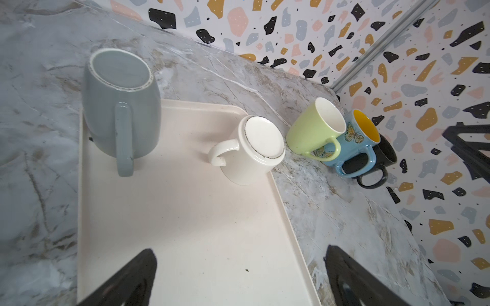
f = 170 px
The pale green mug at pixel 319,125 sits 31.9 cm from the camera.
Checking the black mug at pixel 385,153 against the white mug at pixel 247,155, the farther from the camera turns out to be the black mug.
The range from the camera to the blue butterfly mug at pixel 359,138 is 34.9 cm.
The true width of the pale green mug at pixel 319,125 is 9.7 cm.
